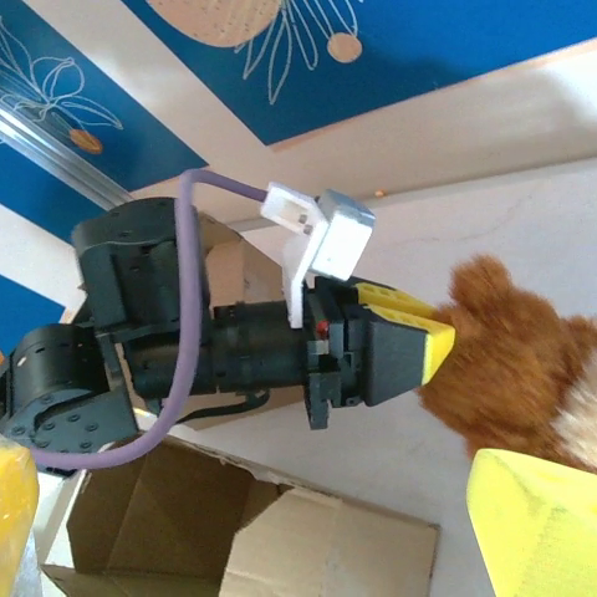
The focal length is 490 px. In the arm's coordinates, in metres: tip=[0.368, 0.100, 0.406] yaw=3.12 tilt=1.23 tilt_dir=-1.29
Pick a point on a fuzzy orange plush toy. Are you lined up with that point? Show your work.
Fuzzy orange plush toy: pixel (537, 382)
Going straight down, the gripper lands: right of the picture
Error right in the picture ≈ 0.028 m, after correcting for the viewing angle (in raw pixels, the point is left of the landing spot)
Error up in the picture ≈ 0.097 m
Picture right, in the arm's axes = (cos(yaw), sin(yaw)) = (cos(3.12), sin(3.12)) = (-1.000, 0.022)
Picture up, in the arm's axes = (-sin(yaw), cos(yaw)) = (-0.022, -1.000)
Move = error right × picture right + error up × picture up = 0.028 × (-1.000, 0.022) + 0.097 × (-0.022, -1.000) = (-0.030, -0.096) m
Goal = tip + move = (0.368, 0.100) + (-0.030, -0.096) = (0.338, 0.004) m
Distance to move = √((-0.030)² + (-0.096)²) = 0.101 m
Lined up (within 0.02 m)? 0.101 ≥ 0.02, so no
